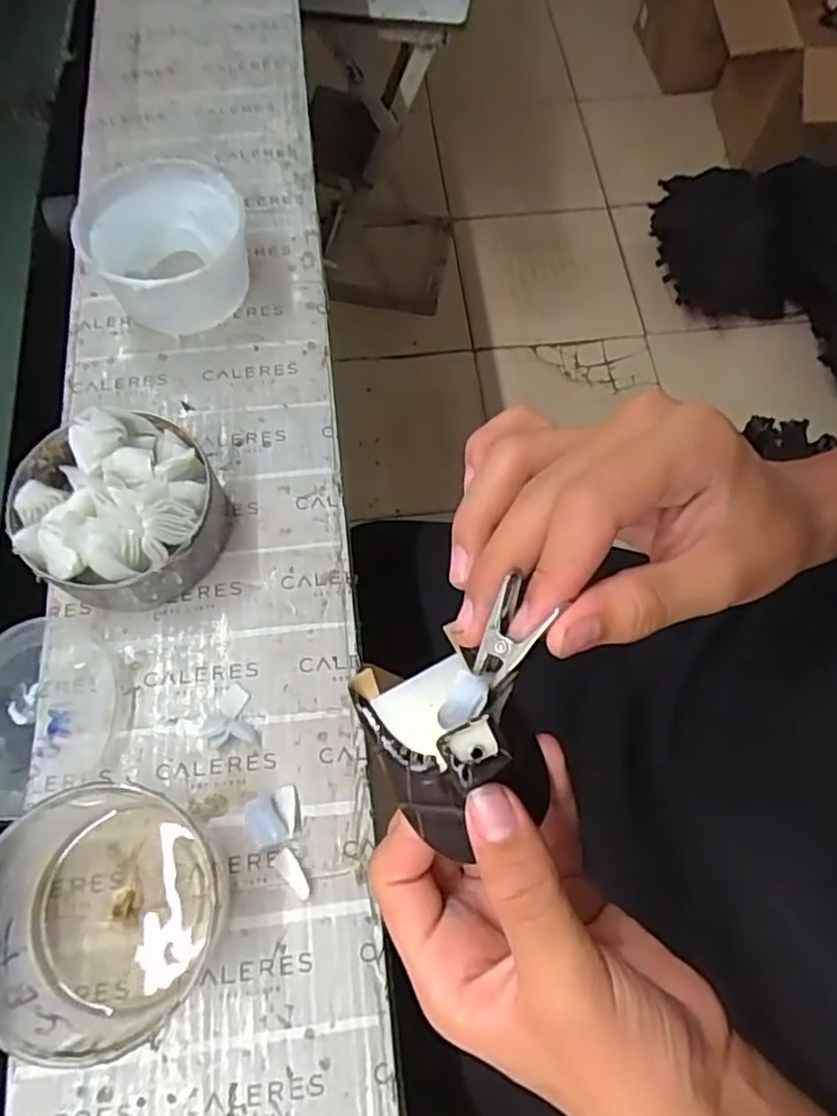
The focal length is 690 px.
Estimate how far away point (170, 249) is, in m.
0.481
